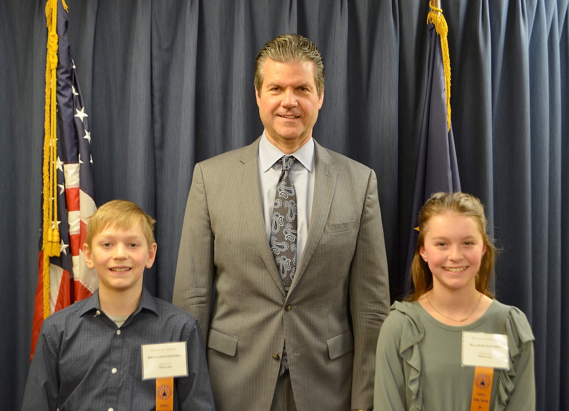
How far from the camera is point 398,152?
2.60 metres

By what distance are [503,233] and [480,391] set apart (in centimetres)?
120

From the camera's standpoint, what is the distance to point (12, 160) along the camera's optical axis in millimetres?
2387

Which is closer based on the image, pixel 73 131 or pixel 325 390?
pixel 325 390

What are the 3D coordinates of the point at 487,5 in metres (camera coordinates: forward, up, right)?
(2.50, 0.95, 0.96)

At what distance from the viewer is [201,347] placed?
5.75 feet

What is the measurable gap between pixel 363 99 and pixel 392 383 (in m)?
1.38

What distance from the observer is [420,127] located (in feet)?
8.30

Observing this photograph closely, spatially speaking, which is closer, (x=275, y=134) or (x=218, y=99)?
(x=275, y=134)

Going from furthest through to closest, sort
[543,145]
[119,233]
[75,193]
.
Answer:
[543,145], [75,193], [119,233]

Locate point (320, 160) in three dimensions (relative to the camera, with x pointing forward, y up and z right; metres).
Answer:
(1.94, 0.17, 0.13)

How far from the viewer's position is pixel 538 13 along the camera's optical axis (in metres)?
2.61

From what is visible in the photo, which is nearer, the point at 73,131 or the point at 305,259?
the point at 305,259

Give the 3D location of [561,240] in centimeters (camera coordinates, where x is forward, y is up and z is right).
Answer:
(269, -18, 141)

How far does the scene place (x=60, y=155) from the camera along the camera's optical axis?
85.9 inches

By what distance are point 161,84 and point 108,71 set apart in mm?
246

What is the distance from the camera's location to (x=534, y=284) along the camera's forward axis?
260 centimetres

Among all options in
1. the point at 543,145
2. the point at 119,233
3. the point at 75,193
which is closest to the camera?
the point at 119,233

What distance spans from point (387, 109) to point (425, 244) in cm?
90

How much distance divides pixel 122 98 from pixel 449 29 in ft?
5.20

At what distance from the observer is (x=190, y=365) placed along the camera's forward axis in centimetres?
171

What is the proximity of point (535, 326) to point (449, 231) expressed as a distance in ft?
3.92

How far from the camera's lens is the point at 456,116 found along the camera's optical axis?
2.57m
